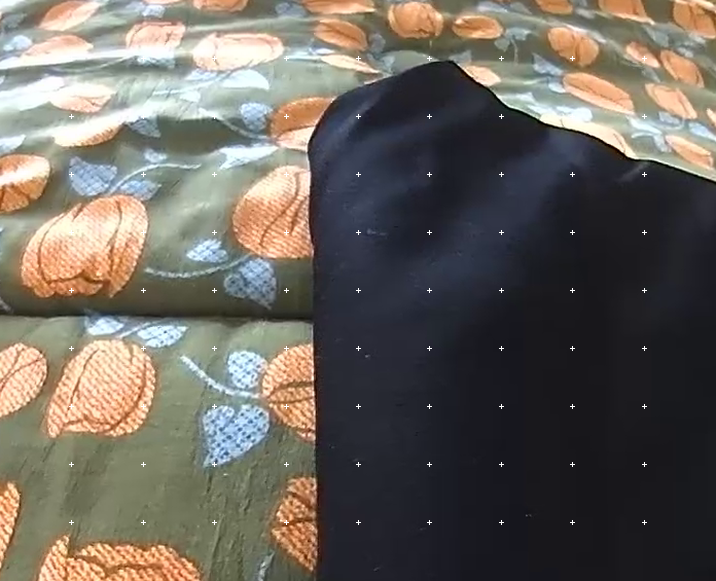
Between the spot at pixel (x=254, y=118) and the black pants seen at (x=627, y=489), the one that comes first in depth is the black pants seen at (x=627, y=489).
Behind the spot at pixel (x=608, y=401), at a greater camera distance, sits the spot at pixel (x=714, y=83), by 0.242 metres.
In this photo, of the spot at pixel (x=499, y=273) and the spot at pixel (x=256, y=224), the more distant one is the spot at pixel (x=256, y=224).
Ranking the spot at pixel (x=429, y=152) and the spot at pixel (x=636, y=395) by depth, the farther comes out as the spot at pixel (x=429, y=152).
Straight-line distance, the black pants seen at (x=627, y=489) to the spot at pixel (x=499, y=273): 0.064 metres.
